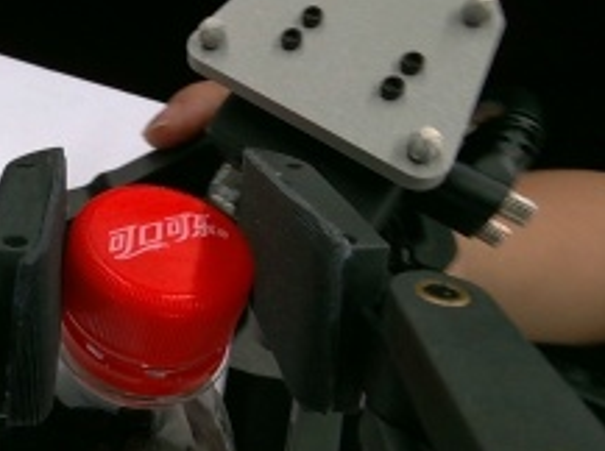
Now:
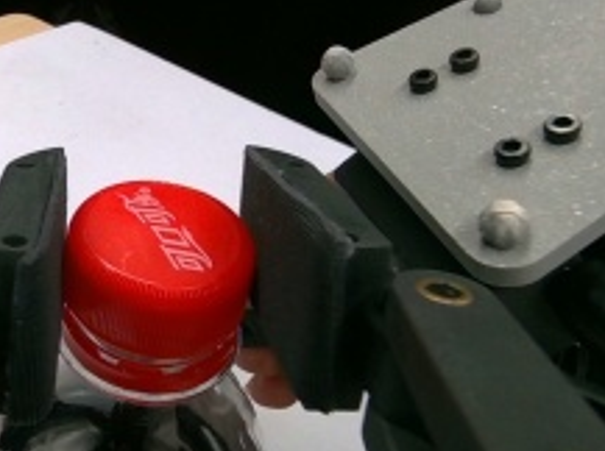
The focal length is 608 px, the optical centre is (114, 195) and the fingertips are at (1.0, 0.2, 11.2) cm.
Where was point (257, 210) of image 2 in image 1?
[163, 155]
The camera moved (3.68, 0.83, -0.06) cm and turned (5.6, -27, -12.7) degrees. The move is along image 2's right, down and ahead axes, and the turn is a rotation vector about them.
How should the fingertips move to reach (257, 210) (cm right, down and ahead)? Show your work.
Match in image 1: (163, 155)
Lens distortion: small
Without the rotation = (163, 155) rotated by (-5.6, 27, 12.7) degrees = (488, 263)
Disparity in x = 488 − 257 = 231 px
Pixels from centre = 488 − 114 = 374 px
Depth = (focal length × move right − pixels from centre × move ahead) ÷ disparity = (608 × 3.68 − 374 × (-0.06)) ÷ 231 = (2237.44 − (-22.44)) ÷ 231 = 2259.88 ÷ 231 = 9.8 cm
Right of the camera = (x − centre x) × depth ÷ focal length = (257 − 114) × 9.8 ÷ 608 = 2.3 cm
Down from the camera = (y − centre y) × depth ÷ focal length = (210 − 195) × 9.8 ÷ 608 = 0.2 cm
Offset = (right, down, depth) − fingertips = (2.3, 0.2, 9.8) − (1.0, 0.2, 11.2) = (1.3, 0.0, -1.4) cm
If I closed now, would that point be between the fingertips? yes
